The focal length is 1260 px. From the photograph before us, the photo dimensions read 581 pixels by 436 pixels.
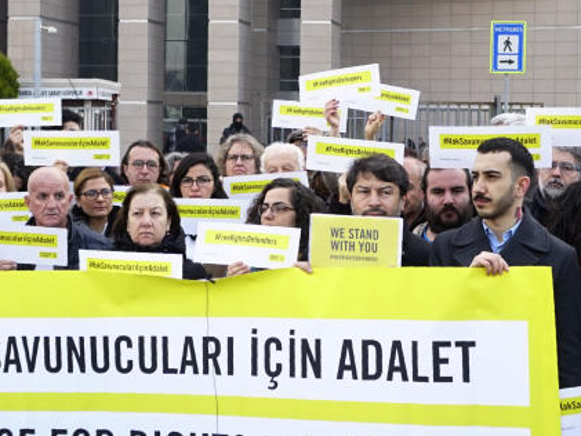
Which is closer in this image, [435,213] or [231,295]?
[231,295]

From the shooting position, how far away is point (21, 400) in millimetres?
5567

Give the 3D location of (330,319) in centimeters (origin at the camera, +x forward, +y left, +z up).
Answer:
(527, -16, -42)

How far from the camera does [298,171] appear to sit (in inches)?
353

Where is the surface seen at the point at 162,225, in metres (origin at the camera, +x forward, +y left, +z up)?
(6.19, 0.63, -0.04)

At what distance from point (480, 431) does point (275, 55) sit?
37.1 m

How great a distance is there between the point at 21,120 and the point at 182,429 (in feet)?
17.4

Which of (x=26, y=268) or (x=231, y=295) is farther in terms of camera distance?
(x=26, y=268)

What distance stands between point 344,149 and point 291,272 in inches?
115

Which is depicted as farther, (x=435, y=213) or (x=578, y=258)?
(x=435, y=213)

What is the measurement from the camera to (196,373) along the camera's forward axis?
5408 millimetres

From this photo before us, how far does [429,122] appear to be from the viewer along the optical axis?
1899cm

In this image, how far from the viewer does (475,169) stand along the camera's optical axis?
5.53m

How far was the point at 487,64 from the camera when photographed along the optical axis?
132 feet

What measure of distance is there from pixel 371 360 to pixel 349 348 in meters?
0.10

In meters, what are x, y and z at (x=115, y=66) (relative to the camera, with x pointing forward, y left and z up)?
(40.70, 5.68, 4.91)

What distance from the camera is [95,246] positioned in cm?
673

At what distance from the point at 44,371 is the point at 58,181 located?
148 centimetres

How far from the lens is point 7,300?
561 centimetres

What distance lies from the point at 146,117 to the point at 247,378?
3324cm

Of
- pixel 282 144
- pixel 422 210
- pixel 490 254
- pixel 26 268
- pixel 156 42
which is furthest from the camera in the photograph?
pixel 156 42

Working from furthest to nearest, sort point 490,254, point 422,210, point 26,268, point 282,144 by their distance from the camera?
point 282,144 > point 422,210 > point 26,268 > point 490,254

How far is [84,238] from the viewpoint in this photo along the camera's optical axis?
22.2 ft
